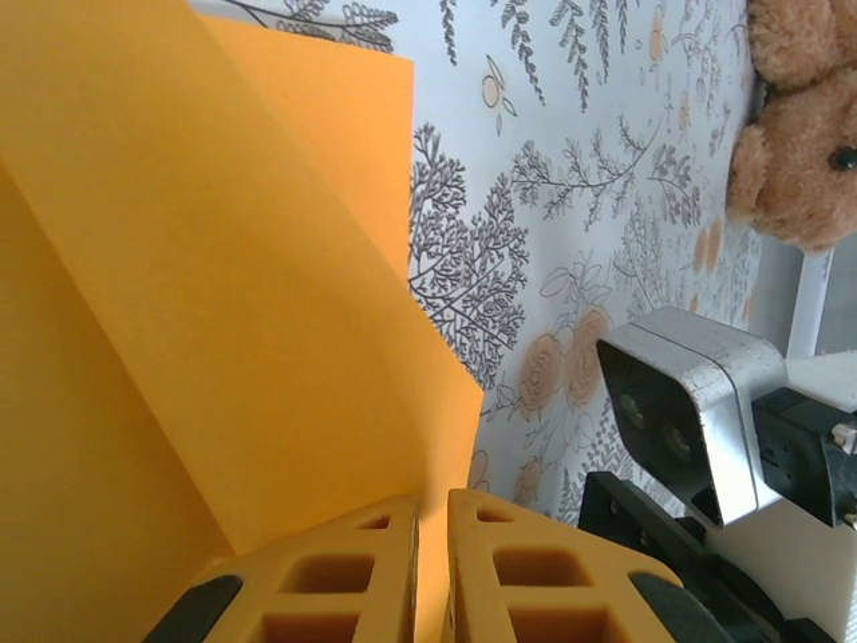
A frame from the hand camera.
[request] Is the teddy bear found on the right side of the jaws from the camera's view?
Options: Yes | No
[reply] Yes
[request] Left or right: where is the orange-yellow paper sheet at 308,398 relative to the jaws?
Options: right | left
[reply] left
